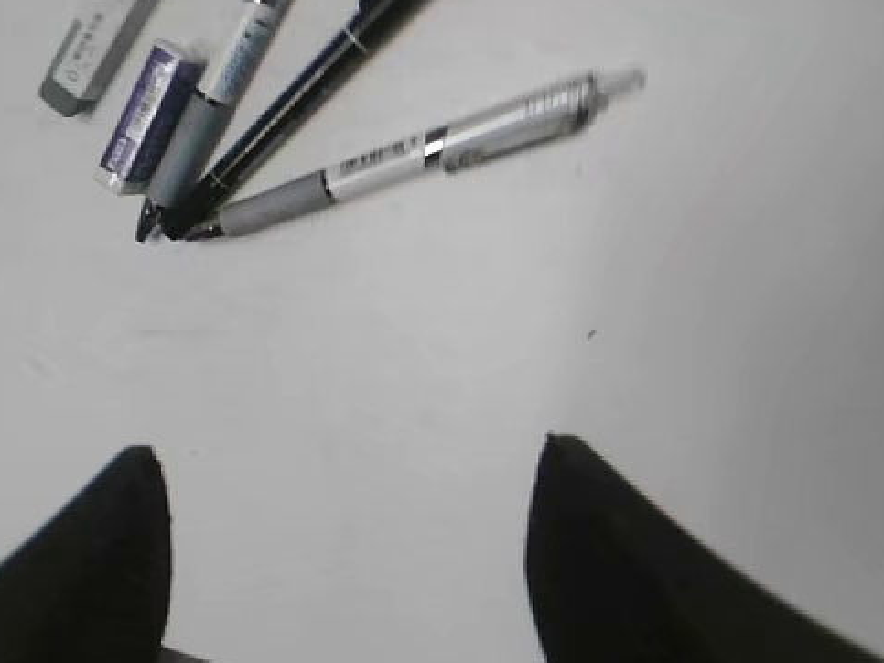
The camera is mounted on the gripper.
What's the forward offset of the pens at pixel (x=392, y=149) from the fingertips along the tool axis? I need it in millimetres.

166 millimetres ahead.

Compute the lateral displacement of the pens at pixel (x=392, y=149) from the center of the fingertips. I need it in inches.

Should be 0.6 inches right.

